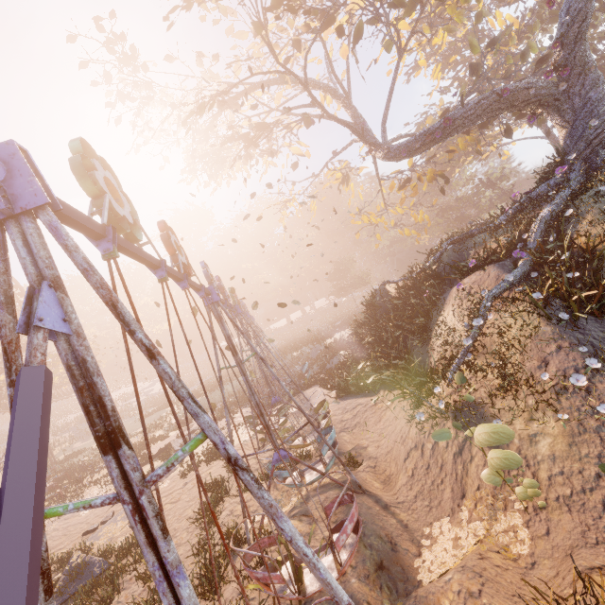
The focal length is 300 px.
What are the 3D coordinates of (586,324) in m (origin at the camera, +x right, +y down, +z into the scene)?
(6.73, 0.53, 7.16)

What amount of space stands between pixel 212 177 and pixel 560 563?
28.4m

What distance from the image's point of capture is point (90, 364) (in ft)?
5.61

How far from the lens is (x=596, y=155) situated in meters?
11.7

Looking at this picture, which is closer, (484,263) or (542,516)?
(542,516)

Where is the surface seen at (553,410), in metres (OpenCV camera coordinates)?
(5.08, 2.19, 6.12)

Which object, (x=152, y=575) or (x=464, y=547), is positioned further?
(x=464, y=547)

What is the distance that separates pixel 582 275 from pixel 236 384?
29629 millimetres

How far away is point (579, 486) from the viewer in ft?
17.4

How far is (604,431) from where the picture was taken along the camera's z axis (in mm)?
5590

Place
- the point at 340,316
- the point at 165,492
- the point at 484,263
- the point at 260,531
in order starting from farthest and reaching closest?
the point at 340,316
the point at 165,492
the point at 484,263
the point at 260,531

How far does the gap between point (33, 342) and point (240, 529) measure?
887 cm

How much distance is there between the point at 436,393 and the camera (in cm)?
875

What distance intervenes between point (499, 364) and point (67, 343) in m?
9.46

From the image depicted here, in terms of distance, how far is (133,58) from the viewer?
1678cm

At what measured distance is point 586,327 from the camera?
711 centimetres

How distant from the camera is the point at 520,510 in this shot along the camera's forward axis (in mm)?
5641

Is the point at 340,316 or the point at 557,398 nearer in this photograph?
the point at 557,398

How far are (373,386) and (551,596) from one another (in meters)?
10.0

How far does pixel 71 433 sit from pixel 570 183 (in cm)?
5616

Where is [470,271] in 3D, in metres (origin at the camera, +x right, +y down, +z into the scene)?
(6.81, -1.25, 12.27)

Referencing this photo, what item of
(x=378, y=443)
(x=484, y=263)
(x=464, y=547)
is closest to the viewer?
(x=464, y=547)

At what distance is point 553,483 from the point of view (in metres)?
5.57
